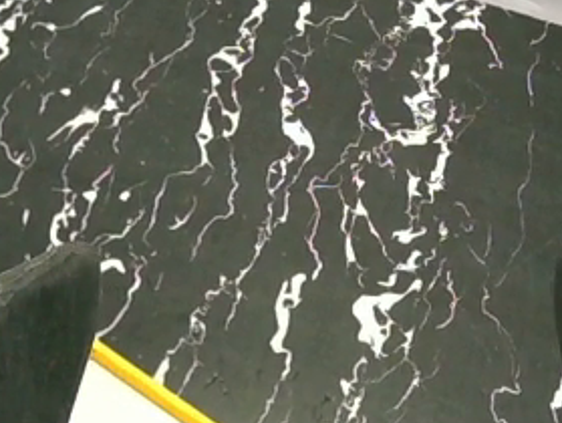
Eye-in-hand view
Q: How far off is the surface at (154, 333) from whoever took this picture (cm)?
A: 47.4
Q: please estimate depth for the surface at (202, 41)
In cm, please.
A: 57.8
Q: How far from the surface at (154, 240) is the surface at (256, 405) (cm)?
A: 12.0
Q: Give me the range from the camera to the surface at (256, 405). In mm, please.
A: 459
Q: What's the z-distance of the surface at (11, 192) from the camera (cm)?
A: 50.9
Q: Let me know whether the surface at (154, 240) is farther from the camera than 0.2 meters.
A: yes
